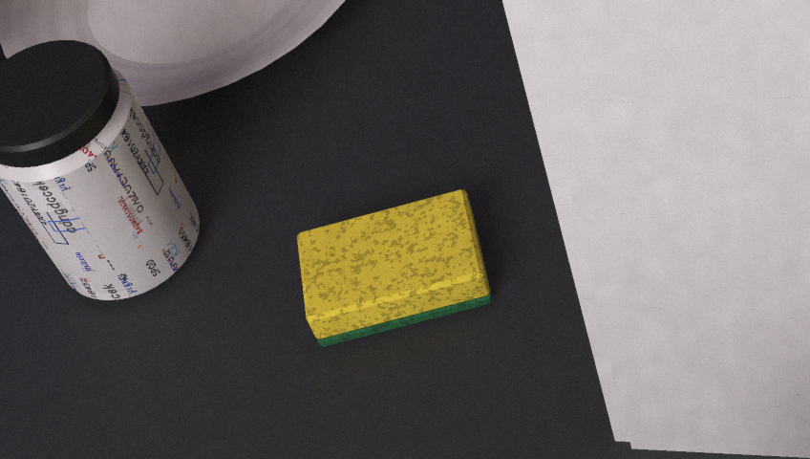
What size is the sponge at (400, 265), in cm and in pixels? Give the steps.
Actual size ~ 8.9 cm
Opposite edges: (303, 291), (480, 245)
Size in the image = sqrt((480 - 303)**2 + (291 - 245)**2) = 183 px
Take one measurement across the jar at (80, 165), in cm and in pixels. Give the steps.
Actual size ~ 13.7 cm
Opposite edges: (18, 51), (149, 289)
Size in the image = sqrt((149 - 18)**2 + (289 - 51)**2) = 272 px
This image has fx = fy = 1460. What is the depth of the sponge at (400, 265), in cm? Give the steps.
Distance from the camera = focal length * actual size / size in the image = 1460 * 8.9 / 183 = 71.0 cm
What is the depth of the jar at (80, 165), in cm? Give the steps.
Distance from the camera = focal length * actual size / size in the image = 1460 * 13.7 / 272 = 73.5 cm
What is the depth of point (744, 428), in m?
0.61
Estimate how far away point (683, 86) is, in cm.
45.7
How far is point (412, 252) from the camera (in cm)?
71.0
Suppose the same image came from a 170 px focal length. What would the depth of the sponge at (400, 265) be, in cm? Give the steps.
Distance from the camera = focal length * actual size / size in the image = 170 * 8.9 / 183 = 8.3 cm
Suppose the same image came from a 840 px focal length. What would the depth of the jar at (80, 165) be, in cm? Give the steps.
Distance from the camera = focal length * actual size / size in the image = 840 * 13.7 / 272 = 42.3 cm
